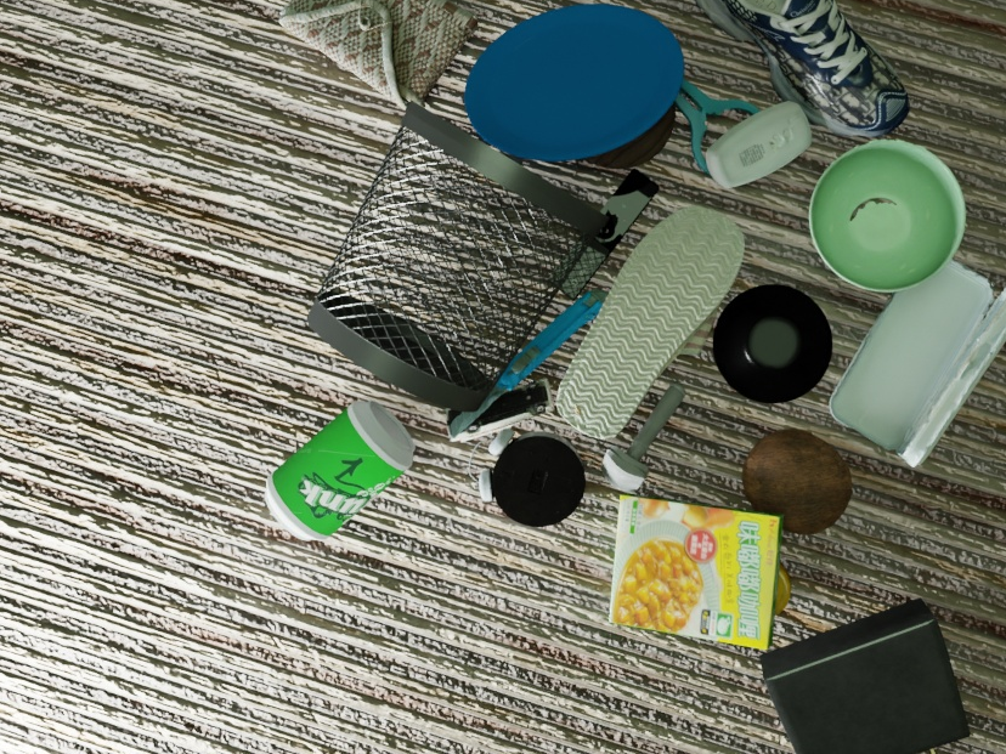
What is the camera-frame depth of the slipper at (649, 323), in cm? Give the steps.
Opposite edges: (722, 213), (569, 426)
Real size across the line of sight ~ 26.8 cm
Apparent size = sqrt((722 - 569)**2 + (426 - 213)**2) = 262 px
Focal length ~ 1110 px
Depth = focal length * real size / apparent size = 1110 * 26.8 / 262 = 113.5 cm
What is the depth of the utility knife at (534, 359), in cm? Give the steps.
Opposite edges: (448, 434), (603, 291)
Real size across the line of sight ~ 21.7 cm
Apparent size = sqrt((603 - 448)**2 + (434 - 291)**2) = 211 px
Depth = focal length * real size / apparent size = 1110 * 21.7 / 211 = 114.2 cm
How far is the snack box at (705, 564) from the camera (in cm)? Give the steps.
Opposite edges: (613, 562), (776, 584)
Real size across the line of sight ~ 16.5 cm
Apparent size = sqrt((776 - 613)**2 + (584 - 562)**2) = 164 px
Depth = focal length * real size / apparent size = 1110 * 16.5 / 164 = 111.7 cm
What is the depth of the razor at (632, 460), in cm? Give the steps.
Opposite edges: (674, 383), (623, 491)
Real size across the line of sight ~ 12.2 cm
Apparent size = sqrt((674 - 623)**2 + (491 - 383)**2) = 119 px
Depth = focal length * real size / apparent size = 1110 * 12.2 / 119 = 113.8 cm
